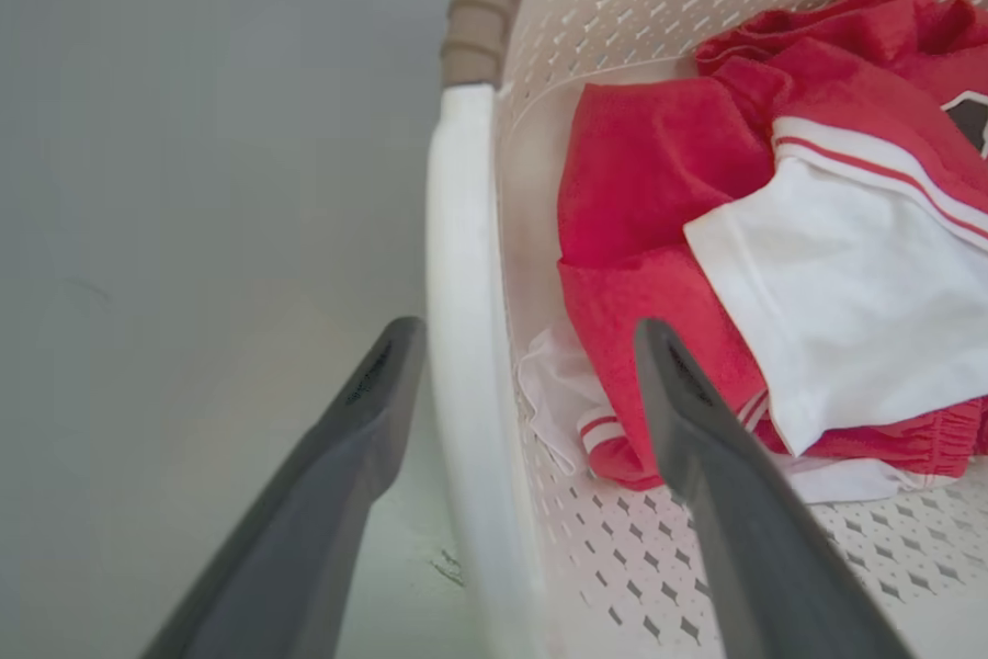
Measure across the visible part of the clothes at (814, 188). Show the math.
Actual span ≈ 14.9 cm
Edge pixels: (778, 13), (863, 426)
Span in pixels = √((863 - 778)² + (426 - 13)²) = 422 px
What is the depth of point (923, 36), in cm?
18.4
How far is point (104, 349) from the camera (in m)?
0.207
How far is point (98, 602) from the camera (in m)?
0.222
